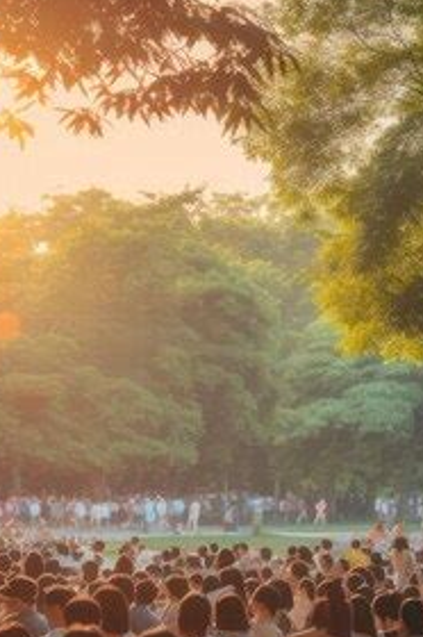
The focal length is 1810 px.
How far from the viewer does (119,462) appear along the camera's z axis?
6346 centimetres

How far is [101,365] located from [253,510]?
8.88 m

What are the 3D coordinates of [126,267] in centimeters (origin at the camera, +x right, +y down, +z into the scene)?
(-310, -185, 6582)

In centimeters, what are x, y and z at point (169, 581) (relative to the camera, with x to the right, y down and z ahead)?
(-38, 238, 1633)

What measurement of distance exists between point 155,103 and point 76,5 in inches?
32.0

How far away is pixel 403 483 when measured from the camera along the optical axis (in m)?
70.2

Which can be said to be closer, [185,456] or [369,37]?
[369,37]

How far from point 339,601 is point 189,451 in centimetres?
5082

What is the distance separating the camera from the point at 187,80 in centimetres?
1171

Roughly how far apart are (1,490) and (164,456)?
5998 millimetres

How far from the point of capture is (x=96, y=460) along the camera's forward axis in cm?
6113

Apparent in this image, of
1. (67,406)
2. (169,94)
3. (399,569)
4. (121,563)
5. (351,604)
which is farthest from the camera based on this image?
(67,406)

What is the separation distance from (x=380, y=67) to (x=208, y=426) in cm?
4595

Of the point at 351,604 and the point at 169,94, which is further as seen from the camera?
the point at 351,604

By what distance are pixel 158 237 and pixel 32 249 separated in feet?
24.3

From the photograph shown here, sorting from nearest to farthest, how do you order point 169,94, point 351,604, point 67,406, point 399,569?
point 169,94, point 351,604, point 399,569, point 67,406

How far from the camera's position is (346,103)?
75.1ft

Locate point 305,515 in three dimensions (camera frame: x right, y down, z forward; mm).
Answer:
(3812, 7944, 73090)

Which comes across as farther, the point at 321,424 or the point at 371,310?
the point at 321,424

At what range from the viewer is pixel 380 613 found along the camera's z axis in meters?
16.0

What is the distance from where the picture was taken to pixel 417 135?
2239 centimetres

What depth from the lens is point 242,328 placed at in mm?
67687

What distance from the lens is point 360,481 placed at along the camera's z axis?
7010cm
